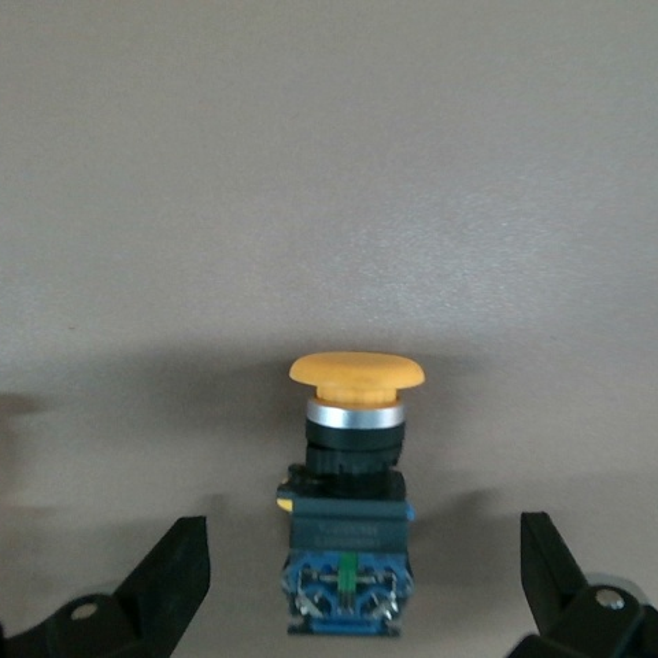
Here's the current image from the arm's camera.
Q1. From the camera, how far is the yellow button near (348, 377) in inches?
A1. 6.0

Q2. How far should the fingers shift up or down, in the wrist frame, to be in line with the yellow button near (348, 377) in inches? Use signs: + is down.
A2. -1.9

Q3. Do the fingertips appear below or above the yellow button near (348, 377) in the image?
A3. below

